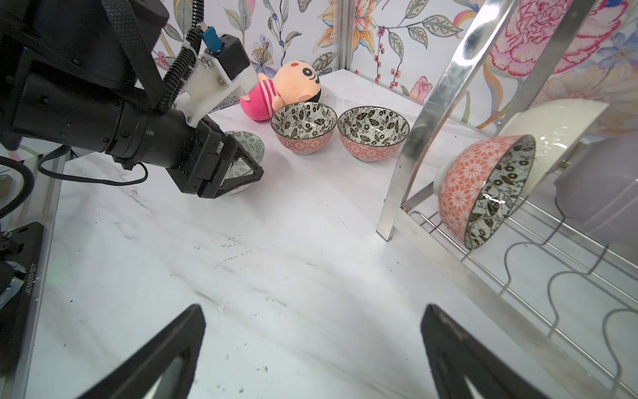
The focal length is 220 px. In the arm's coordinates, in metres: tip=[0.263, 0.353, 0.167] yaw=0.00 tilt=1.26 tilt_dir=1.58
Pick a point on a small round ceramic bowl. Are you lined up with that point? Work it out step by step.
Small round ceramic bowl: pixel (304, 122)
Going straight down, the gripper lands at: (314, 377)
Error right in the image ~ -0.011 m
Error up in the image ~ 0.373 m
Image right, in the arm's axes = (cos(yaw), sin(yaw)) = (cos(0.00), sin(0.00)) = (1.000, 0.000)
Image up, in the arm's axes = (-sin(yaw), cos(yaw)) = (0.000, 1.000)
Move = error right * image right + error up * image up = -0.011 * (1.000, 0.000) + 0.373 * (0.000, 1.000) = (-0.011, 0.373) m
Target = tip + move = (0.263, 0.353) + (-0.011, 0.373) = (0.252, 0.726) m
Length of the move = sqrt((-0.011)**2 + 0.373**2) = 0.373 m
Lined up (within 0.02 m)? 0.373 >= 0.02, so no
